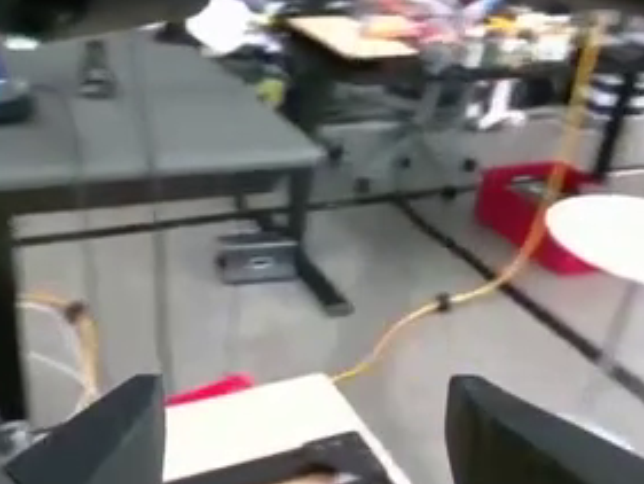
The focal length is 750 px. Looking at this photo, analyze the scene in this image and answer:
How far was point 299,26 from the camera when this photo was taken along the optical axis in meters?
2.293

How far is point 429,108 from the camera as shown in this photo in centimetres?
324.2

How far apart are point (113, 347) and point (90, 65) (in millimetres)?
1281

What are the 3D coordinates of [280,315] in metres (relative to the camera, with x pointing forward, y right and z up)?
(2.342, -0.137, -0.233)

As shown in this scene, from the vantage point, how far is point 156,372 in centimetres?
202.5

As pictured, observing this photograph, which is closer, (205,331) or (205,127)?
(205,127)

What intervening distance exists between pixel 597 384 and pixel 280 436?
1383mm

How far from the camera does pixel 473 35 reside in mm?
2211

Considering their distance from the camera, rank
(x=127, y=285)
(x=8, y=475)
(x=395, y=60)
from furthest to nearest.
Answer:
(x=127, y=285) > (x=395, y=60) > (x=8, y=475)

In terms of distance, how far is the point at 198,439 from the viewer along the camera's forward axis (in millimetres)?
705

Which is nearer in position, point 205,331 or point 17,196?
point 17,196

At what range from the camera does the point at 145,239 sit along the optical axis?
8.769 feet

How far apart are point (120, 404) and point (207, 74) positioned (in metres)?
1.018

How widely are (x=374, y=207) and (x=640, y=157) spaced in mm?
1481

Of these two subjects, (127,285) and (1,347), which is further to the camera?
(127,285)

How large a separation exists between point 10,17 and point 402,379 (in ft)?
6.593

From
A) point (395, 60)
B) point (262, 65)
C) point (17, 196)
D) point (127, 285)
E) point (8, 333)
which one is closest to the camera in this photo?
point (17, 196)

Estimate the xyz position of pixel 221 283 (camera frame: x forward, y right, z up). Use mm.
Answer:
(2467, -344, -139)

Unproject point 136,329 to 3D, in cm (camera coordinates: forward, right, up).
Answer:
(218.8, -56.5, -26.3)

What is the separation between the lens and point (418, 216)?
312.6 centimetres

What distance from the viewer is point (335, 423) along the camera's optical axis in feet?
2.443

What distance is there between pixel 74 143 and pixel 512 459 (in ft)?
2.529

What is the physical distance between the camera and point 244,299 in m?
2.398
